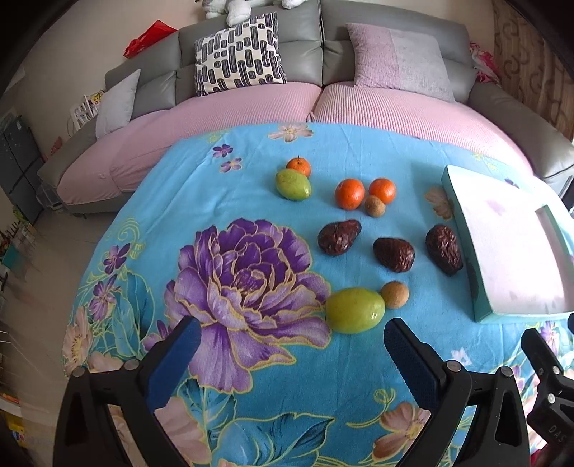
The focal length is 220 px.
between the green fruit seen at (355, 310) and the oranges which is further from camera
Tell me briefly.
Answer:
the oranges
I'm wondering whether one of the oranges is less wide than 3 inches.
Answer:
Yes.
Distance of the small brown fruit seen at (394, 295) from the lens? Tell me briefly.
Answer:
7.1 inches from the camera.
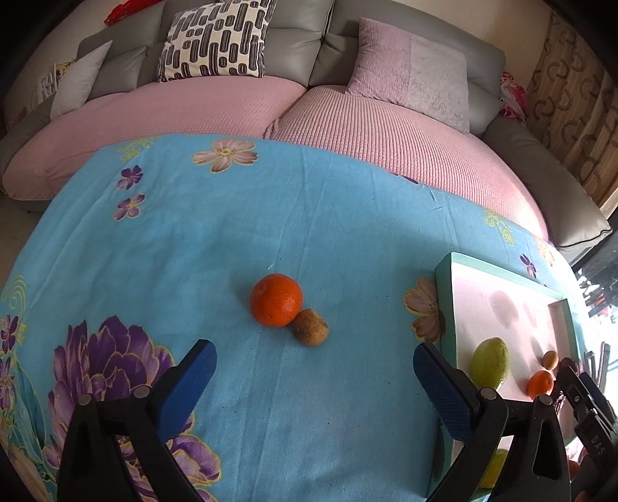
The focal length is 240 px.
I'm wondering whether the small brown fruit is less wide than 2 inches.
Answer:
Yes.
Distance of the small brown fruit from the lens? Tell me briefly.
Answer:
6.3 inches from the camera.
